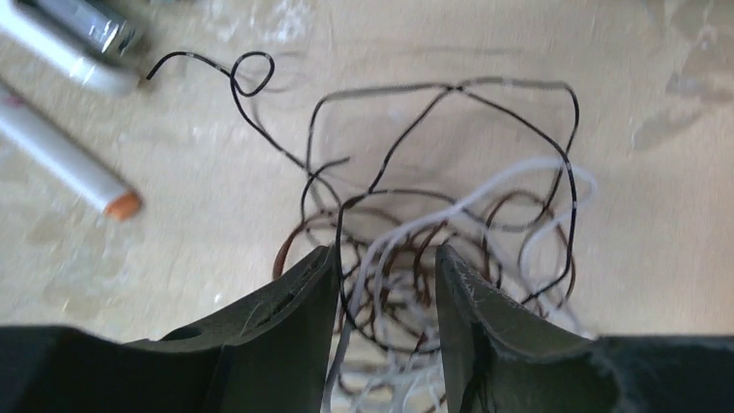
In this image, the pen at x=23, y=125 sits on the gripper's left.
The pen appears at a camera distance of sixteen centimetres.
